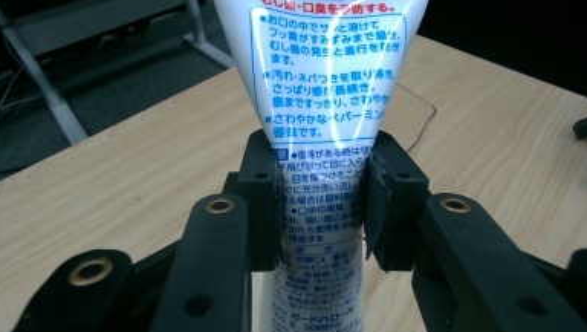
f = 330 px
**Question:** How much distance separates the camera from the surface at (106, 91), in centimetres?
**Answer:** about 158.1 cm

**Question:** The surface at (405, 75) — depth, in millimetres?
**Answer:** about 477 mm

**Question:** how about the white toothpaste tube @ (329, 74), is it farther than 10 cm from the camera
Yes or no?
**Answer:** no

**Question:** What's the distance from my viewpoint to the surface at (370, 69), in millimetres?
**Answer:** about 87 mm

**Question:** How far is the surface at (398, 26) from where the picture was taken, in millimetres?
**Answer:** about 85 mm

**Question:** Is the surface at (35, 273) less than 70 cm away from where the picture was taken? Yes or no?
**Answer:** yes

